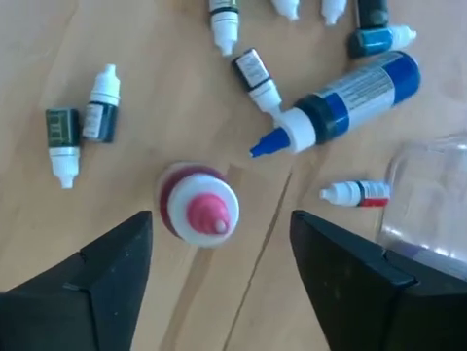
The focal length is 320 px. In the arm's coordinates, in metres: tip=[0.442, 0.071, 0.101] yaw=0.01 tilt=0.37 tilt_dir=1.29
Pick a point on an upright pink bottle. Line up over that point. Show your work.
Upright pink bottle: pixel (199, 203)
Spot straight below the gripper: (229, 226)
Error right in the picture ≈ -0.010 m
Error up in the picture ≈ 0.008 m
Picture right, in the arm's axes = (cos(yaw), sin(yaw)) = (cos(0.01), sin(0.01)) = (1.000, 0.010)
Picture up, in the arm's axes = (-sin(yaw), cos(yaw)) = (-0.010, 1.000)
Move = error right × picture right + error up × picture up = -0.010 × (1.000, 0.010) + 0.008 × (-0.010, 1.000) = (-0.010, 0.008) m
Goal = tip + move = (0.442, 0.071) + (-0.010, 0.008) = (0.432, 0.079) m
Distance to move = √((-0.010)² + 0.008²) = 0.013 m
Lined up before moving (within 0.02 m)? 0.013 < 0.02, so yes
